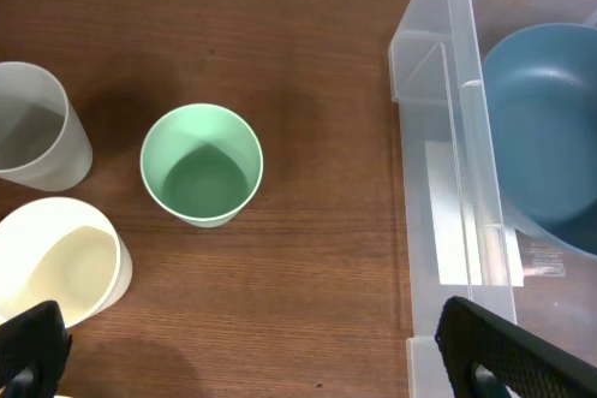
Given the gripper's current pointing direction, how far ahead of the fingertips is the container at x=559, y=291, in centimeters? 18
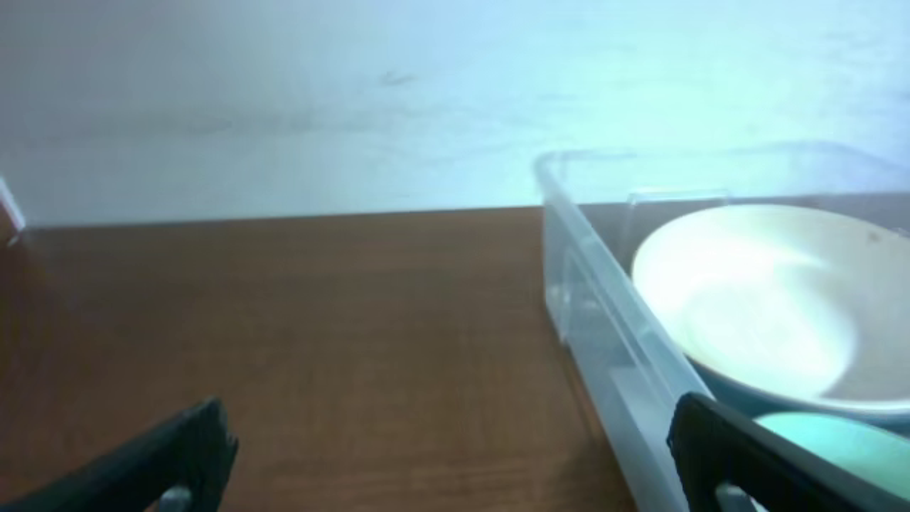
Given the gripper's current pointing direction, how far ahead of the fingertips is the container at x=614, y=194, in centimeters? 34
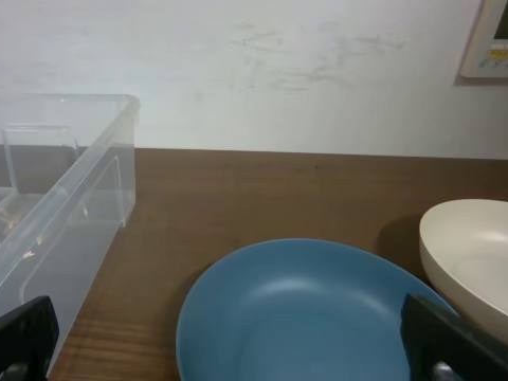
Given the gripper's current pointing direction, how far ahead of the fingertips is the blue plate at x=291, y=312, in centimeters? 16
